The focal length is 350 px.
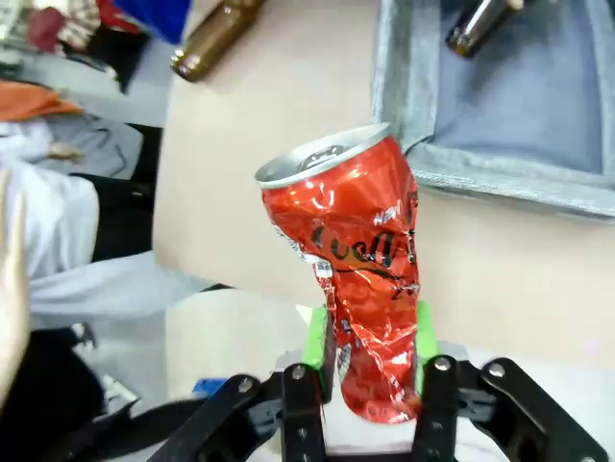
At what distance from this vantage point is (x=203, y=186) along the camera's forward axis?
0.420 meters

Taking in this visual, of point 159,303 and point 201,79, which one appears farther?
point 159,303

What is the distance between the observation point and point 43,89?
0.719 metres

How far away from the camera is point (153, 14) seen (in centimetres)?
50.3

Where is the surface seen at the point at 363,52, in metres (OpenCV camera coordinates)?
(0.056, -0.185, 0.315)

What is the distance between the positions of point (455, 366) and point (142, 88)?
2.060 metres

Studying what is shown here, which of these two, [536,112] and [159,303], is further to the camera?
[159,303]

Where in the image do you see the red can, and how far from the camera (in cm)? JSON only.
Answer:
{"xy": [351, 259], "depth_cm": 10.9}

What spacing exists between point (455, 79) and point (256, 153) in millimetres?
224

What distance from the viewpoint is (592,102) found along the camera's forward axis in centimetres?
21.1

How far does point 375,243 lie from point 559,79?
270mm

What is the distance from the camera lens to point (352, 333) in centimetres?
12.3

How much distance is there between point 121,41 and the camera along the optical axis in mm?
1521

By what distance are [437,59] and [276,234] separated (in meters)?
0.240

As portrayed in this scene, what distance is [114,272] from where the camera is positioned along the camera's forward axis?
44.8cm

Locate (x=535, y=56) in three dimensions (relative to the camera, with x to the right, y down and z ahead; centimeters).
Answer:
(20.3, -16.0, 23.3)

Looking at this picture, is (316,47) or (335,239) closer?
(335,239)

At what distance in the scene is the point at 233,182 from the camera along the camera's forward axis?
396 millimetres
